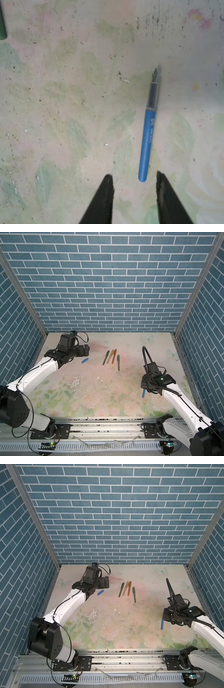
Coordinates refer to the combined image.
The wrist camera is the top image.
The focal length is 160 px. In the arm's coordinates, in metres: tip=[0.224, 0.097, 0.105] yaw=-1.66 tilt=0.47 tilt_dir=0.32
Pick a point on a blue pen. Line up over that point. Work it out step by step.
Blue pen: at (148, 130)
Spot straight below the gripper: (146, 136)
Gap right in the image ≈ 0.003 m
Gap up in the image ≈ 0.007 m
Image right, in the arm's axes = (cos(yaw), sin(yaw)) = (cos(-1.66), sin(-1.66)) = (-0.089, -0.996)
Image up, in the arm's axes = (-sin(yaw), cos(yaw)) = (0.996, -0.089)
Move = gap right × image right + gap up × image up = 0.003 × (-0.089, -0.996) + 0.007 × (0.996, -0.089) = (0.007, -0.004) m
New position = tip + move = (0.224, 0.097) + (0.007, -0.004) = (0.231, 0.093) m
Distance to move = √(0.007² + (-0.004)²) = 0.008 m
Lined up before the move (within 0.02 m)? 0.008 < 0.02, so yes
